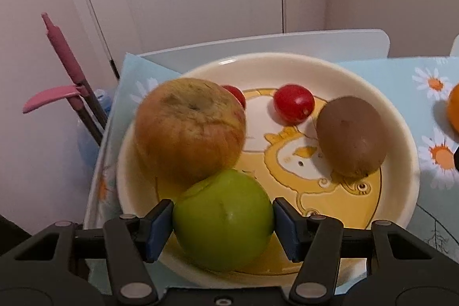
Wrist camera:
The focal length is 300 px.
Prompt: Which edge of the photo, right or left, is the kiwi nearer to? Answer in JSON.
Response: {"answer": "right"}

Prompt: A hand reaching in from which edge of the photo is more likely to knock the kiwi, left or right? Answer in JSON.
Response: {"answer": "right"}

